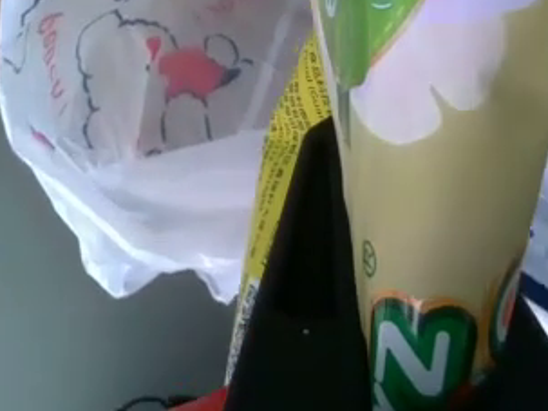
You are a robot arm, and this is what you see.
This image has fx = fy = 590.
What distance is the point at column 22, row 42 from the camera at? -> Looks like 26.0 centimeters.
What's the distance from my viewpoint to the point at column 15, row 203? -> Somewhere near 113.6 centimeters.
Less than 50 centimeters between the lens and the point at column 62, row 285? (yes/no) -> no
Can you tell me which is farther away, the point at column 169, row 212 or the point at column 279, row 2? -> I think the point at column 279, row 2.
